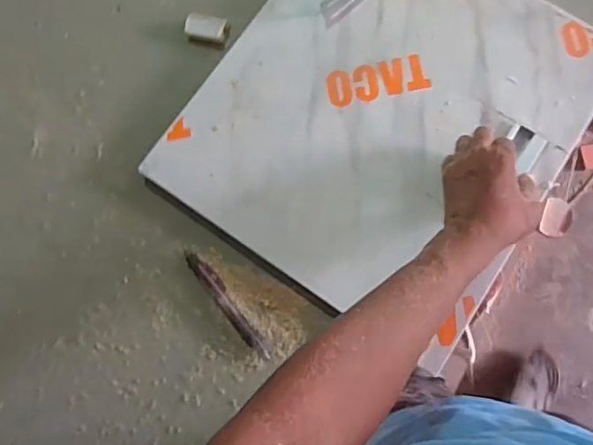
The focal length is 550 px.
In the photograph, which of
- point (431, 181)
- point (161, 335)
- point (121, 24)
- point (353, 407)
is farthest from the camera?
point (121, 24)

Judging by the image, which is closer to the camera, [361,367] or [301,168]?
[361,367]

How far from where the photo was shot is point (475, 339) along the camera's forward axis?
132.2 cm

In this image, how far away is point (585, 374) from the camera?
1287 mm

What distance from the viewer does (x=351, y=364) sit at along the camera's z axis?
0.377 metres

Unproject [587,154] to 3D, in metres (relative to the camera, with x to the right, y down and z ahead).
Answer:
(0.754, -0.172, 1.319)

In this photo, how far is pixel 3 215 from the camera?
27.32 inches

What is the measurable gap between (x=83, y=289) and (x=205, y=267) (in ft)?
0.433

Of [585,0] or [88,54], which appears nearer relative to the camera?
[585,0]

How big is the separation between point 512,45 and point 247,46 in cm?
30.3

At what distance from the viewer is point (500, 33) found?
571 millimetres

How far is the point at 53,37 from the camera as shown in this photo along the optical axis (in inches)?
28.09

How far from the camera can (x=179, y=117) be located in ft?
2.117

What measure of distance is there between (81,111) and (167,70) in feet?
0.365

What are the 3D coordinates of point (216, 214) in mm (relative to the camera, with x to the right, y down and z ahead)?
(-81, -13, 635)

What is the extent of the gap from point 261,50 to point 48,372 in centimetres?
40.6

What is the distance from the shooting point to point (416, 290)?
0.424 m

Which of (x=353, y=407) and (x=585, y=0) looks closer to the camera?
(x=353, y=407)

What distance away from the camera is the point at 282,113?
622 millimetres

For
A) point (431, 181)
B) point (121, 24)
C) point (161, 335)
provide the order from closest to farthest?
point (431, 181) < point (161, 335) < point (121, 24)

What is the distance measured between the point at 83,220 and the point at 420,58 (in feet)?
1.355

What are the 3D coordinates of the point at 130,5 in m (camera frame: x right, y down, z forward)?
(-0.200, -0.270, 0.706)

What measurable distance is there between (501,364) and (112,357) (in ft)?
3.190
